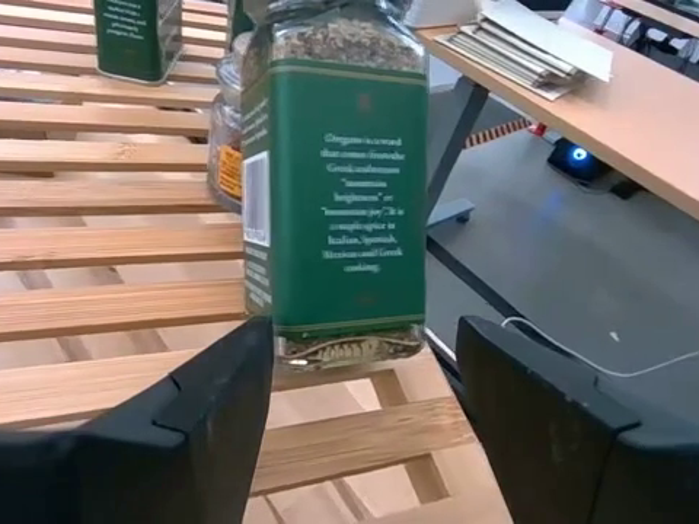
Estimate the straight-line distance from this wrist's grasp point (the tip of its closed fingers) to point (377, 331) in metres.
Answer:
0.012

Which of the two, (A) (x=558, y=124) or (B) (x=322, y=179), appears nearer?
(B) (x=322, y=179)

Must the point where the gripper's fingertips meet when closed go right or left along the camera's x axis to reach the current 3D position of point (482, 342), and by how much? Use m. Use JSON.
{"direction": "right", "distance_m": 0.022}

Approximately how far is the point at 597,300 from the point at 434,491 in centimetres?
203.9

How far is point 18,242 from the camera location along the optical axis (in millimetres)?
142

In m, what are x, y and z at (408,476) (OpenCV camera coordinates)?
(0.016, 0.057, 0.127)

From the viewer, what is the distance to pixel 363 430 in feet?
0.435

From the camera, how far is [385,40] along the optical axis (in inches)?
4.53

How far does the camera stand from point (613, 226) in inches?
94.21

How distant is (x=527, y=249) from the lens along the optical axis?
2.045 m

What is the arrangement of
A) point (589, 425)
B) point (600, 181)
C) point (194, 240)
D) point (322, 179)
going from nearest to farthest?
point (589, 425), point (322, 179), point (194, 240), point (600, 181)

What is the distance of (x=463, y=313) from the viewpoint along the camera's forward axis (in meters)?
1.661

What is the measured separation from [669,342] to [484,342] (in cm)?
214.7

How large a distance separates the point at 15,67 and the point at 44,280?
137 millimetres

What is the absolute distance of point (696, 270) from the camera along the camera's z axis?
2310 millimetres

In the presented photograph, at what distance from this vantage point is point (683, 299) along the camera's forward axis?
2099mm

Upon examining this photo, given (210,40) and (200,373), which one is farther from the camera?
(210,40)

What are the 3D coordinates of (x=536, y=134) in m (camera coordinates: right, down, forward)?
(1.134, -0.776, 2.942)

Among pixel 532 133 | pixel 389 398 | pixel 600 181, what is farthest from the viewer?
pixel 532 133

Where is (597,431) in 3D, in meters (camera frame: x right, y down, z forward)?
(0.032, 0.022, 0.062)

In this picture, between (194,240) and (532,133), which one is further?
(532,133)

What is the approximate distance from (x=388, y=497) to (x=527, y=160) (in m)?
2.786

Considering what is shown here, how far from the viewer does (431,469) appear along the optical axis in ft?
0.426

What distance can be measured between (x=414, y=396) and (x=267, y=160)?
0.082m

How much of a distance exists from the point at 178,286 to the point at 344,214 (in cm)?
6.6

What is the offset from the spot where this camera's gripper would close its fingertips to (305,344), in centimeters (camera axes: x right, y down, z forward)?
(-1.5, 0.1, 0.5)

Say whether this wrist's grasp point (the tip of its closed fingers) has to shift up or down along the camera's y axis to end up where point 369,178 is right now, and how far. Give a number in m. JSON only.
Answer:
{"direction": "up", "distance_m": 0.039}
